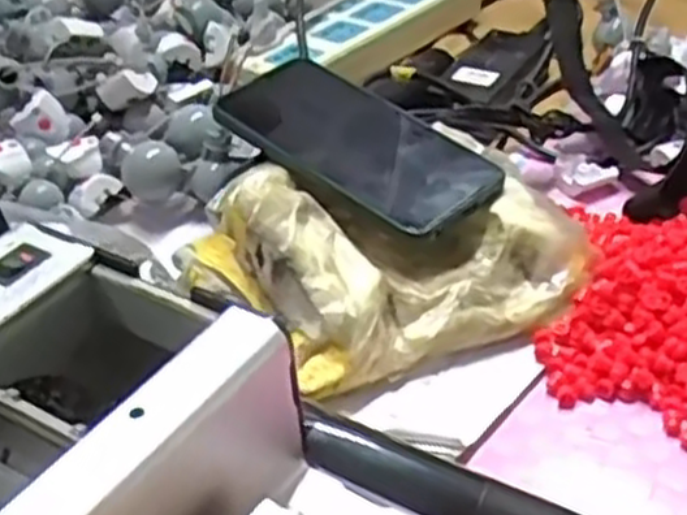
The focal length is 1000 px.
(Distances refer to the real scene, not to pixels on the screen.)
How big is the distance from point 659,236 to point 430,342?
155 millimetres

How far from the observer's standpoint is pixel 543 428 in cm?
47.4

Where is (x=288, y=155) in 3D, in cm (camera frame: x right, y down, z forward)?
(-3.2, -5.9, 58.1)

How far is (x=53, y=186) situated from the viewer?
0.626 m

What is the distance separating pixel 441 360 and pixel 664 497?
12.6cm

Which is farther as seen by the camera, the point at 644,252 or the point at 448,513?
the point at 644,252

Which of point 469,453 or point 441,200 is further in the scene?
point 441,200

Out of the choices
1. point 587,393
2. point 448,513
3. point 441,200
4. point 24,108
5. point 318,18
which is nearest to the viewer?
point 448,513

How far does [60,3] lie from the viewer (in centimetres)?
87.3

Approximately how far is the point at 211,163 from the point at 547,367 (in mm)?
267

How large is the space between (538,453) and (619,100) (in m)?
0.362

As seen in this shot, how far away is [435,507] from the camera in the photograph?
1.281ft

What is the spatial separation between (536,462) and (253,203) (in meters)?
0.207

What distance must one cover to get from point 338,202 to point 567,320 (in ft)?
0.473

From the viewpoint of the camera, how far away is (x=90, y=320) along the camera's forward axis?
1.240 feet

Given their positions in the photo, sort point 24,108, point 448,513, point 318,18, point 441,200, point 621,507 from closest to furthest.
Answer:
point 448,513 → point 621,507 → point 441,200 → point 24,108 → point 318,18

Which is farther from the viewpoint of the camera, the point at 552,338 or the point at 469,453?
the point at 552,338

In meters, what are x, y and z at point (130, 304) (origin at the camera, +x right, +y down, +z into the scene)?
(-0.077, 0.017, 0.365)

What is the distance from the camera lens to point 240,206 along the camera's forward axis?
554 millimetres

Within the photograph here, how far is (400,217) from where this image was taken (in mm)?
531

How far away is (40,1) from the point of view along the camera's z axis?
880mm

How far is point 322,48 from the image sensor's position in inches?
31.39

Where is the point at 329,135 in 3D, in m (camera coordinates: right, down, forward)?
(-0.008, -0.072, 0.591)
